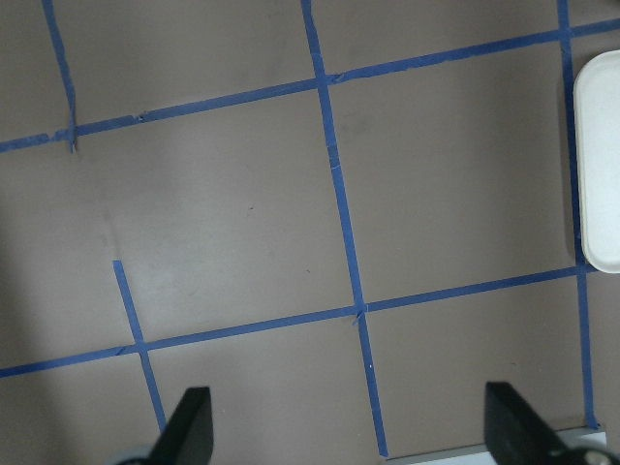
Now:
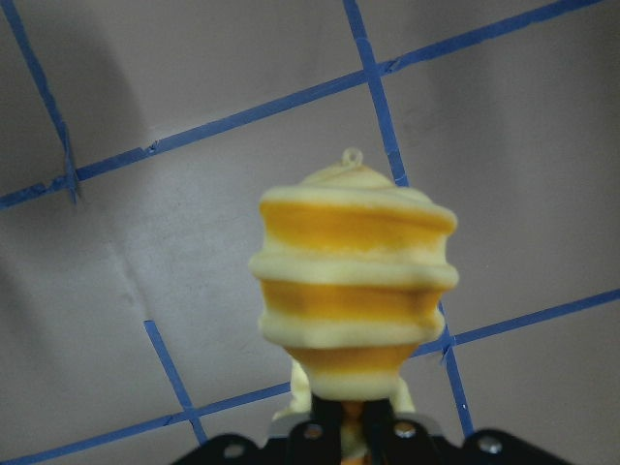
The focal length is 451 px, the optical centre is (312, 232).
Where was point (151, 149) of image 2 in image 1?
[140, 118]
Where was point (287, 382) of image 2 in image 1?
[226, 328]
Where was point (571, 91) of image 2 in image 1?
[472, 116]
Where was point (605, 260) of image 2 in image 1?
[492, 254]
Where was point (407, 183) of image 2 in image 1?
[340, 172]
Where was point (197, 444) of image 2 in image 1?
[142, 375]
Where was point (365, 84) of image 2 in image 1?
[315, 90]
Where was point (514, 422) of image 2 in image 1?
[411, 385]
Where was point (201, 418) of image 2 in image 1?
[149, 352]
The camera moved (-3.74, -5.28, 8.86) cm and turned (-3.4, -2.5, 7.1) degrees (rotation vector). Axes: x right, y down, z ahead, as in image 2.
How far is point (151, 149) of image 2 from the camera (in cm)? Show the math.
Match in image 1: (140, 118)
Lens distortion: small
With the camera's turn undone = (140, 118) rotated by (3.4, 2.5, -7.1) degrees = (145, 112)
Parallax in y = 112 - 149 = -37 px
Pixels from centre = 112 - 232 = -120 px
Depth = (focal length * move down - pixels from centre * move ahead) / parallax = (451 * (-5.28) - (-120) * 8.86) / (-37) = (-2381.28 - (-1063.2)) / (-37) = -1318.08 / (-37) = 35.6 cm
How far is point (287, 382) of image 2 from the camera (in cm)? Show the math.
Match in image 1: (226, 328)
Lens distortion: small
With the camera's turn undone = (226, 328) rotated by (3.4, 2.5, -7.1) degrees = (258, 308)
Parallax in y = 308 - 382 = -74 px
Pixels from centre = 308 - 232 = 76 px
Depth = (focal length * move down - pixels from centre * move ahead) / parallax = (451 * (-5.28) - 76 * 8.86) / (-74) = (-2381.28 - 673.36) / (-74) = -3054.64 / (-74) = 41.3 cm
